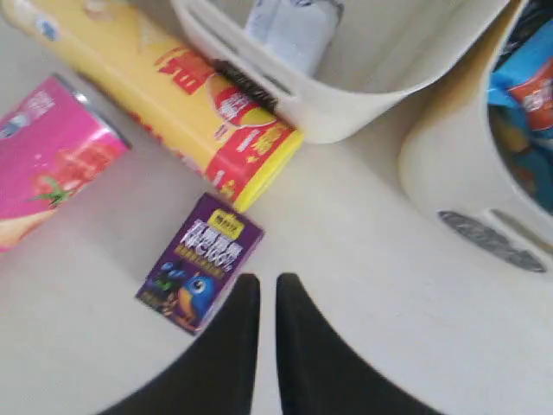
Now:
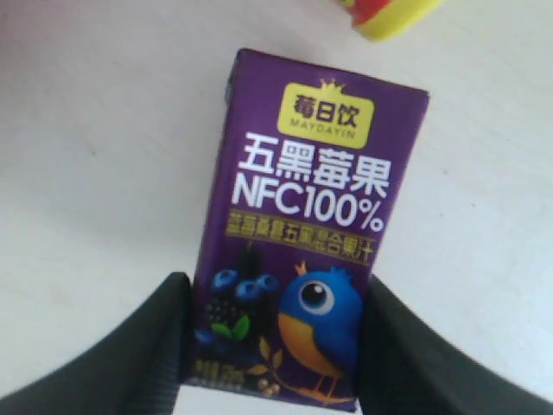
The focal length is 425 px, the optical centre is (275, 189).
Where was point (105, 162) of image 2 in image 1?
[120, 247]
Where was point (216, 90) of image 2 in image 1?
[176, 221]
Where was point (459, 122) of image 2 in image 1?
[288, 250]
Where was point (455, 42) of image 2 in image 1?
[287, 214]
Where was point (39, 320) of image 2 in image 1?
[67, 322]
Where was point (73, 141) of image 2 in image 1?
[108, 236]
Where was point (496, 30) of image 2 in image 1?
[306, 211]
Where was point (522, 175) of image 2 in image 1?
[319, 281]
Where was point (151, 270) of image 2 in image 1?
[128, 304]
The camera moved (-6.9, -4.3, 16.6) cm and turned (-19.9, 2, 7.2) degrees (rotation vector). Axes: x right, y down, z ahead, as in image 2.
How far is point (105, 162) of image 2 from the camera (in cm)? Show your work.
In image 1: (120, 247)
Lens distortion: small
With the camera's turn undone = (120, 247) rotated by (19.9, -2, -7.2) degrees = (101, 118)
Shift in y = 118 - 162 = -44 px
Pixels from centre = 118 - 189 = -71 px
Depth = (focal length * move down - pixels from centre * move ahead) / shift = (425 * (-4.3) - (-71) * 16.6) / (-44) = (-1827.5 - (-1178.6)) / (-44) = -648.9 / (-44) = 14.7 cm
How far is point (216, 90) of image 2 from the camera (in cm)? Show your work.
In image 1: (176, 221)
Lens distortion: small
With the camera's turn undone = (176, 221) rotated by (19.9, -2, -7.2) degrees = (152, 84)
Shift in x = 152 - 216 = -64 px
Pixels from centre = 152 - 275 = -123 px
Depth = (focal length * move right - pixels from centre * move ahead) / shift = (425 * (-6.9) - (-123) * 16.6) / (-64) = (-2932.5 - (-2041.8)) / (-64) = -890.7 / (-64) = 13.9 cm
